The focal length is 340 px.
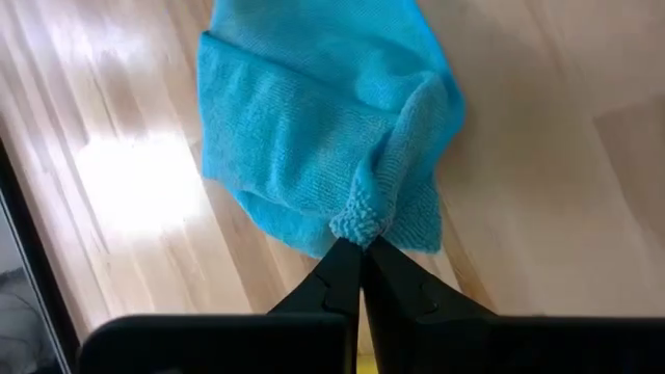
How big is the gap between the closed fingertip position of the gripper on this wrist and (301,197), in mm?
73

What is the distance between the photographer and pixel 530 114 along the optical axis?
182mm

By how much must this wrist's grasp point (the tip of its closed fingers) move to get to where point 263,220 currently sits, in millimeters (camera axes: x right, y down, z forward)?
(-53, -1, 90)

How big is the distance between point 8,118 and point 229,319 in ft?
1.86

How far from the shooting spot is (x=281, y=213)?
19.4cm

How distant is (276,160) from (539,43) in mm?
152

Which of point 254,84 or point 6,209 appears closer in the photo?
point 254,84

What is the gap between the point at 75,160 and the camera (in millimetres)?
376

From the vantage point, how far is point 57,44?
1.164 ft

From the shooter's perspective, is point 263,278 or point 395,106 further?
point 263,278

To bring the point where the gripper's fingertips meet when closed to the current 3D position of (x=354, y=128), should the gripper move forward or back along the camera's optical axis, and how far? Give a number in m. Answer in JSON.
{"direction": "forward", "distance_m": 0.069}

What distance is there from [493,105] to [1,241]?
58.9 cm

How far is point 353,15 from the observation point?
20.7 cm

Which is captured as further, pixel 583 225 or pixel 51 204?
pixel 51 204

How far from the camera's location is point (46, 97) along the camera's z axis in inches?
14.96

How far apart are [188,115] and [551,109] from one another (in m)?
0.27

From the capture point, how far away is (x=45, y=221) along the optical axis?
0.42 meters

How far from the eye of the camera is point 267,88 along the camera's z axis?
0.19 meters

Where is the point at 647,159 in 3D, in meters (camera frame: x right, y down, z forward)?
(0.154, -0.015, 0.164)

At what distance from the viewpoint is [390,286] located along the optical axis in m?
0.07

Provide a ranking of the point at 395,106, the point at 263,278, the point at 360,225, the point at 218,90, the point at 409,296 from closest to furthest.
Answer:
1. the point at 409,296
2. the point at 360,225
3. the point at 395,106
4. the point at 218,90
5. the point at 263,278

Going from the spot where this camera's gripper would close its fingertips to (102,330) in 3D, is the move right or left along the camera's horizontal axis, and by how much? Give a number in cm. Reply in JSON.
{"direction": "left", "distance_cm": 3.4}

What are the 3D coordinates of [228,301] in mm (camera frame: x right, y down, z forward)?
(-98, 102, 308)

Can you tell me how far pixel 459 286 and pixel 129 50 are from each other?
34.6 cm

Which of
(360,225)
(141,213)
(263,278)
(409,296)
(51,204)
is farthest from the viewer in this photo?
(51,204)

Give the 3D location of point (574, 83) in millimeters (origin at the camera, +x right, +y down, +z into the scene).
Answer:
(123, -55, 172)

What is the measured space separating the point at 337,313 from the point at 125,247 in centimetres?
38.4
